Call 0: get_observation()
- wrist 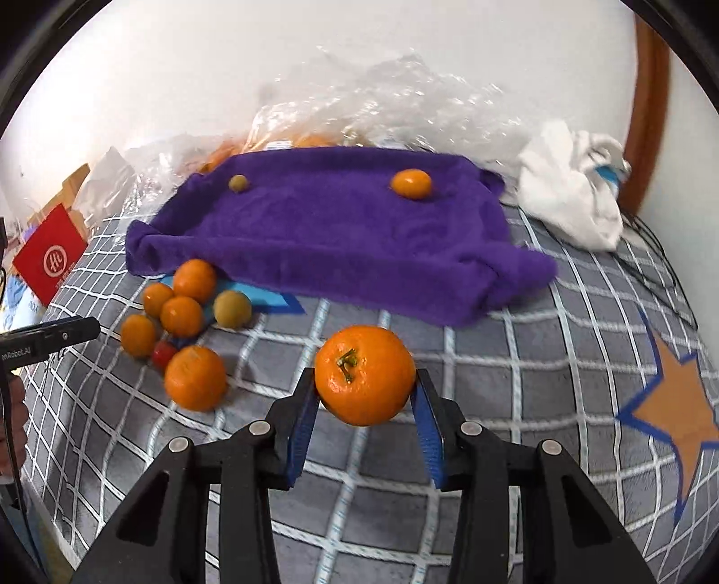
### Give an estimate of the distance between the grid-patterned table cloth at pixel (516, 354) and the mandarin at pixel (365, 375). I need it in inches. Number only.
4.4

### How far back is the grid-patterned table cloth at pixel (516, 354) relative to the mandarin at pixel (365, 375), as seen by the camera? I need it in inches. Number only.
2.2

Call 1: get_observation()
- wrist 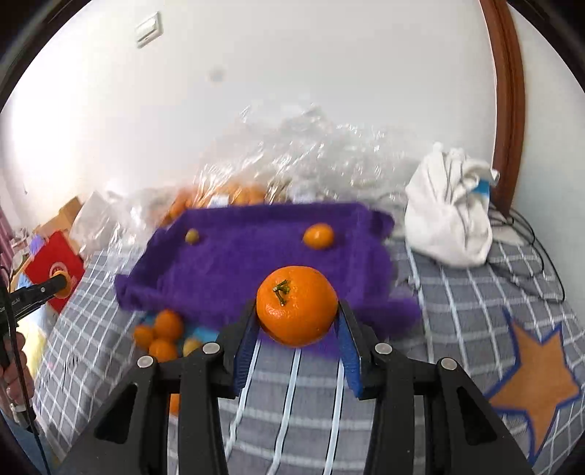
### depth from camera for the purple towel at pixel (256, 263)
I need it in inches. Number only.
12.0

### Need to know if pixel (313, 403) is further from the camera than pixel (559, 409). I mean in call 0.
Nope

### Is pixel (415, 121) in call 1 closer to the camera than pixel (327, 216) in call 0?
Nope

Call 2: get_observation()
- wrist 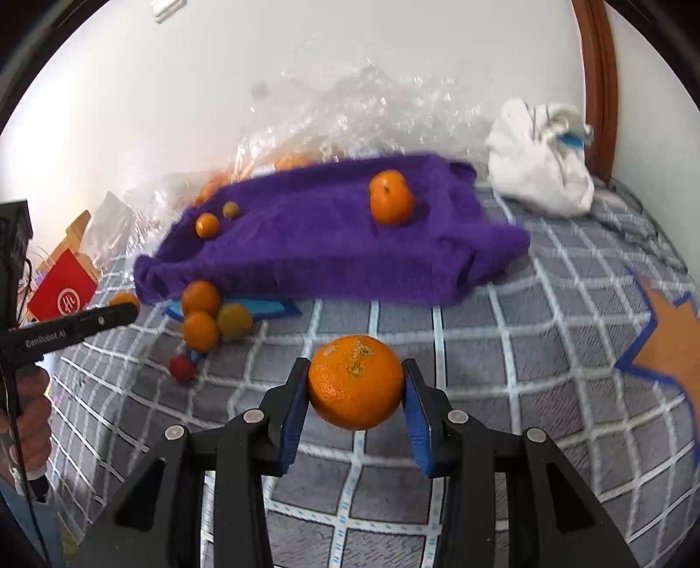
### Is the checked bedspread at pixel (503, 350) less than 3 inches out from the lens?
Nope

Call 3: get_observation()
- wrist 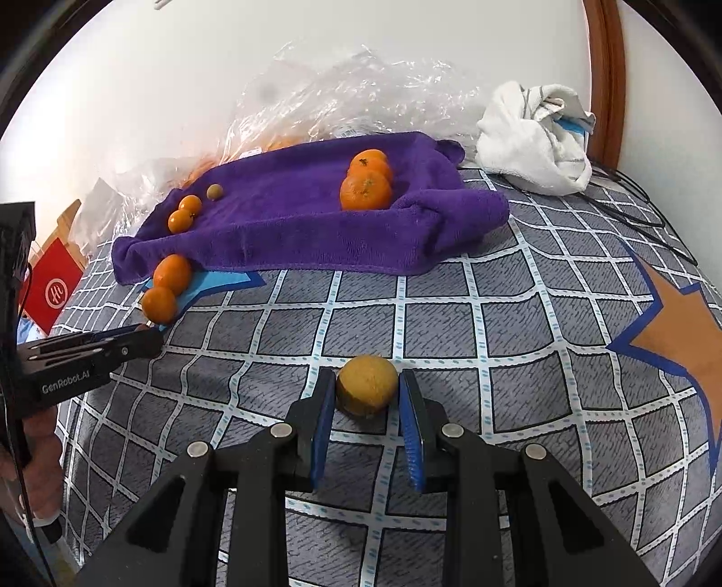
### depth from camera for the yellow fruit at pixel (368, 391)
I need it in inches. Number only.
4.3

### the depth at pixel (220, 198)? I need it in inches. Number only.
12.9

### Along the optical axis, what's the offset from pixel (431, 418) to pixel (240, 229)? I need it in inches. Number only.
4.0

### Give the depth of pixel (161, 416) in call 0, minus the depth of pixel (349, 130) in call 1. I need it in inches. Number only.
-8.5

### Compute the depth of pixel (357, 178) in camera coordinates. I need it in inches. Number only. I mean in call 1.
15.5

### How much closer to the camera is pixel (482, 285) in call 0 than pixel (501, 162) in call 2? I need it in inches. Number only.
3.4

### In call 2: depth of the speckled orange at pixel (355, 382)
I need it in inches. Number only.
3.8

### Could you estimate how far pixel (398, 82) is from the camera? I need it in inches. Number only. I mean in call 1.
12.5

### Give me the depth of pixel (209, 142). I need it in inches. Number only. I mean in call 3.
17.6

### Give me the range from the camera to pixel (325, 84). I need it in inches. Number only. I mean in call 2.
13.9

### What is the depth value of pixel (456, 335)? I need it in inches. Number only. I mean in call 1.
6.8

